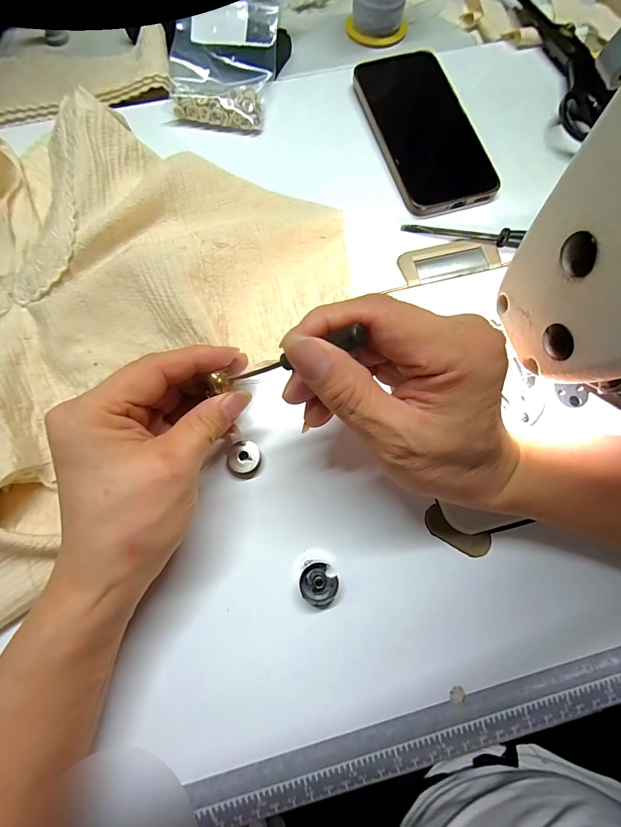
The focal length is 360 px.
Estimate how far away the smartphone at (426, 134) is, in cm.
30.0
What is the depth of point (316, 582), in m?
0.200
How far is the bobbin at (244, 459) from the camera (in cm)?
22.6
